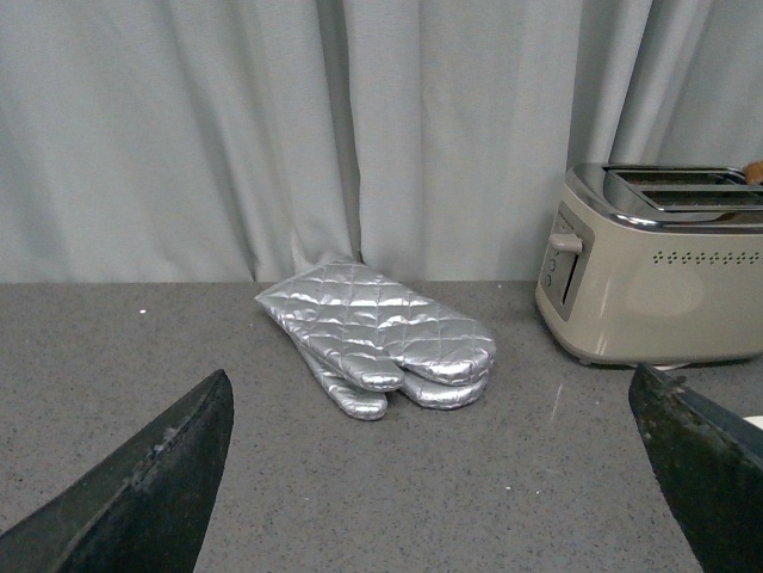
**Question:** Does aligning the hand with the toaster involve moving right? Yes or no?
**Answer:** yes

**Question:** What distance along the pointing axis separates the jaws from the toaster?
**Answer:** Approx. 32.5 centimeters.

